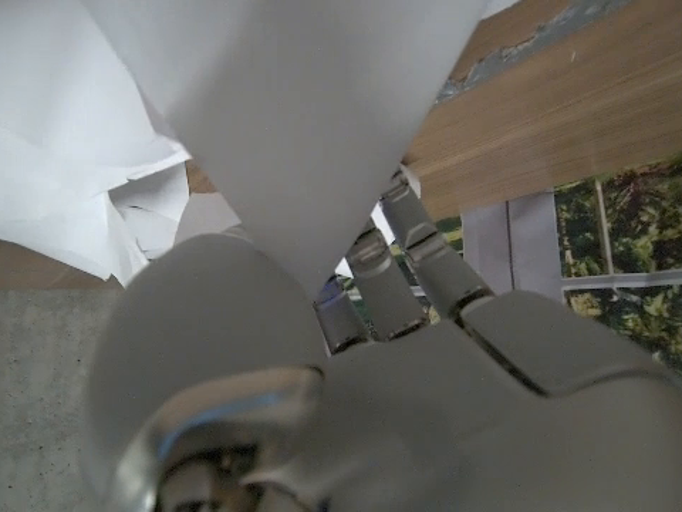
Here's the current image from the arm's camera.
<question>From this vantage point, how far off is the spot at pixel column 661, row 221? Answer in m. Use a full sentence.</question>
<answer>From the viewpoint of this photo, the spot at pixel column 661, row 221 is 0.325 metres away.</answer>
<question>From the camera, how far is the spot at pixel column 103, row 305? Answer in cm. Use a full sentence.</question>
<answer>The spot at pixel column 103, row 305 has a depth from the camera of 73.9 centimetres.</answer>
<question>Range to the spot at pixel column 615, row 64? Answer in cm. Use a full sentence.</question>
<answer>From the lens, the spot at pixel column 615, row 64 is about 18.7 centimetres away.</answer>
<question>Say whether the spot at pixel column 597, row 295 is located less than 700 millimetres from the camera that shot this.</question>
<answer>Yes</answer>
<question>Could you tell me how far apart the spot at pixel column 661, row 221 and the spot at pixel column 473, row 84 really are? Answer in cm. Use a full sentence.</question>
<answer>Measured in 3D, the distance from the spot at pixel column 661, row 221 to the spot at pixel column 473, row 84 is 27.3 centimetres.</answer>
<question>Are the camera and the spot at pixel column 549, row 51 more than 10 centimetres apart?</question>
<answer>Yes</answer>
